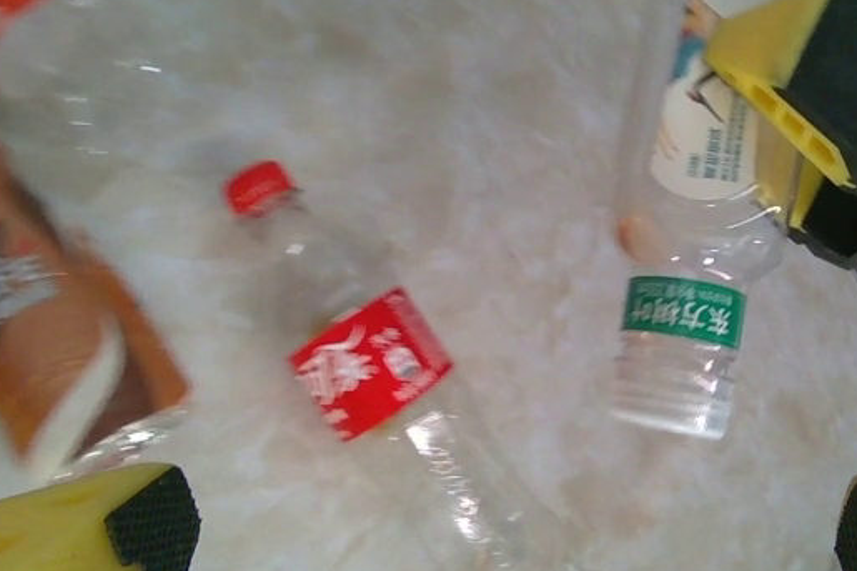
Seen from the wrist camera, the brown-labelled bottle at (72, 342) is offset from the fingertips by six inches to the left.
The range from the camera to the red-labelled bottle at (371, 367) is eleven inches.
The along-axis distance from the fingertips to the brown-labelled bottle at (72, 342) works out to five inches.
The red-labelled bottle at (371, 367) is positioned to the gripper's left.
